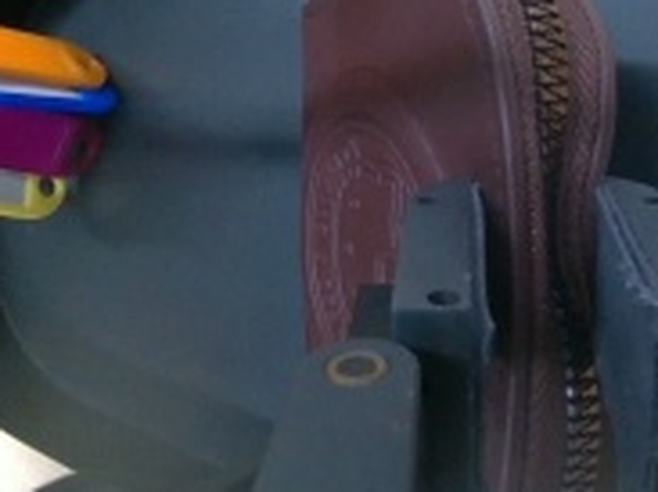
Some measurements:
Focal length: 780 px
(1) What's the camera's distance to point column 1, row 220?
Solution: ~29.5cm.
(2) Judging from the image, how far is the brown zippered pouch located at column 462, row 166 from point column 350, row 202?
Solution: ~5.1cm.
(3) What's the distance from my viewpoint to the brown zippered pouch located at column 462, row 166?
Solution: ~11.6cm.
